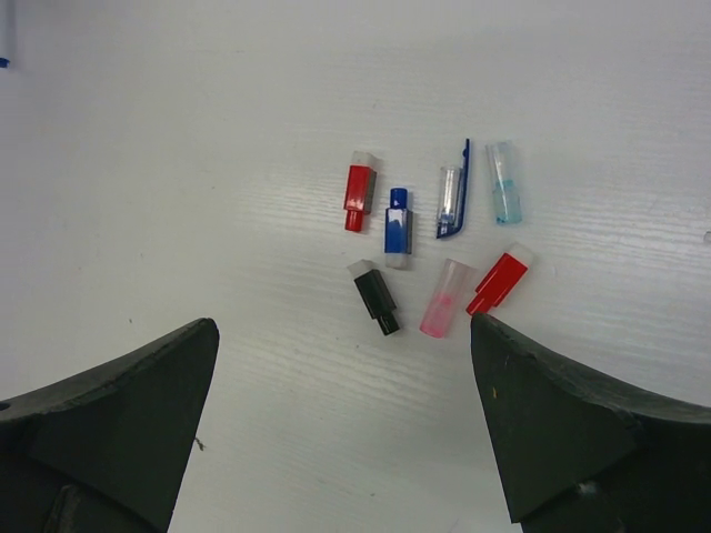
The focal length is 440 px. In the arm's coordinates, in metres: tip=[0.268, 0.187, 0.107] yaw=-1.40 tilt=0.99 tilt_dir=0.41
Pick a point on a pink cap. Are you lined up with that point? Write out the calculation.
Pink cap: at (456, 277)
Going straight down, the gripper lands at: (401, 317)
Gap right in the picture ≈ 0.029 m
Gap up in the picture ≈ 0.019 m
Picture right, in the arm's axes = (cos(yaw), sin(yaw)) = (cos(-1.40), sin(-1.40)) = (0.170, -0.985)
Picture up, in the arm's axes = (-sin(yaw), cos(yaw)) = (0.985, 0.170)
Move = gap right * picture right + gap up * picture up = 0.029 * (0.170, -0.985) + 0.019 * (0.985, 0.170) = (0.024, -0.025) m
New position = tip + move = (0.268, 0.187) + (0.024, -0.025) = (0.292, 0.162) m
Length of the move = sqrt(0.024^2 + (-0.025)^2) = 0.035 m
Lined up (within 0.02 m)? 0.035 >= 0.02, so no
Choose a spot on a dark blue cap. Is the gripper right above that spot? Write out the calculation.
Dark blue cap: at (398, 194)
Going straight down, the gripper lands at: (401, 317)
Gap right in the picture ≈ 0.002 m
Gap up in the picture ≈ 0.061 m
Picture right, in the arm's axes = (cos(yaw), sin(yaw)) = (cos(-1.40), sin(-1.40)) = (0.170, -0.985)
Picture up, in the arm's axes = (-sin(yaw), cos(yaw)) = (0.985, 0.170)
Move = gap right * picture right + gap up * picture up = 0.002 * (0.170, -0.985) + 0.061 * (0.985, 0.170) = (0.060, 0.008) m
New position = tip + move = (0.268, 0.187) + (0.060, 0.008) = (0.328, 0.195) m
Length of the move = sqrt(0.060^2 + 0.008^2) = 0.061 m
Lined up (within 0.02 m)? 0.061 >= 0.02, so no
